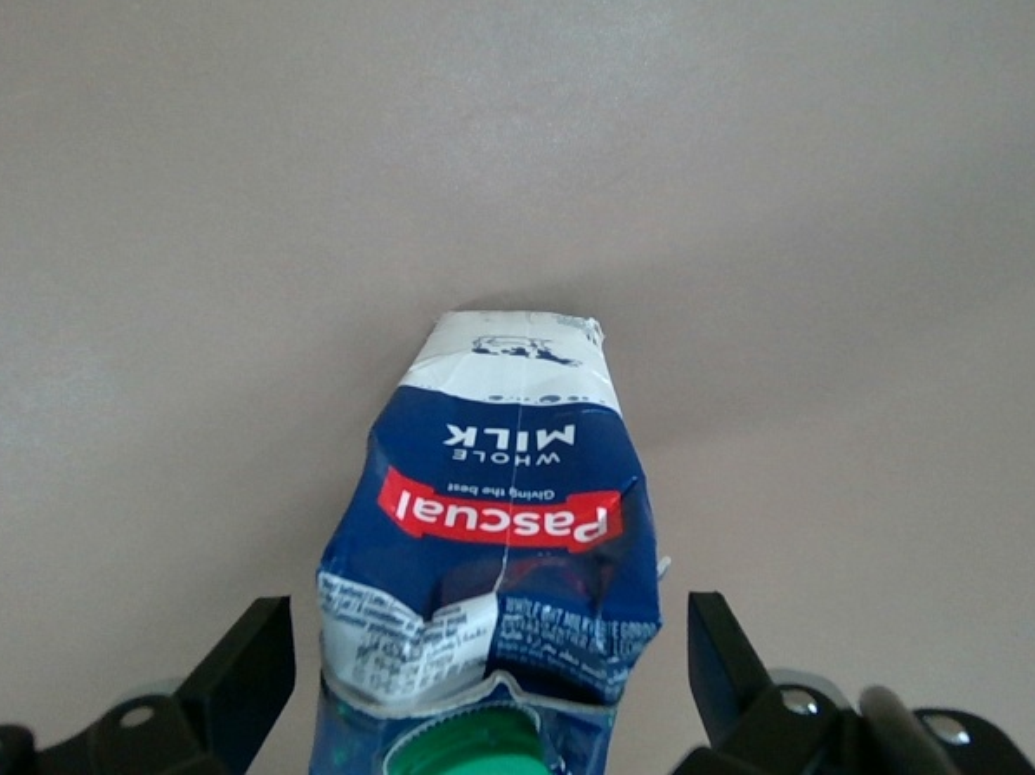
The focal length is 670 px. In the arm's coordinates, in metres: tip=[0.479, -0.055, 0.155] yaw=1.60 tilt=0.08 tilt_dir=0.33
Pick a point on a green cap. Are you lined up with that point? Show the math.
Green cap: pixel (479, 744)
Spot straight below the gripper: (490, 605)
Gap right in the picture: about -0.001 m
Gap up in the picture: about -0.003 m
Picture right, in the arm's axes = (cos(yaw), sin(yaw)) = (cos(1.60), sin(1.60)) = (-0.029, 1.000)
Picture up, in the arm's axes = (-sin(yaw), cos(yaw)) = (-1.000, -0.029)
Move = gap right * picture right + gap up * picture up = -0.001 * (-0.029, 1.000) + (-0.003) * (-1.000, -0.029) = (0.003, -0.001) m
Target = tip + move = (0.479, -0.055) + (0.003, -0.001) = (0.482, -0.056) m
Distance to move = sqrt(0.003^2 + (-0.001)^2) = 0.003 m
Lined up (within 0.02 m)? 0.003 < 0.02, so yes
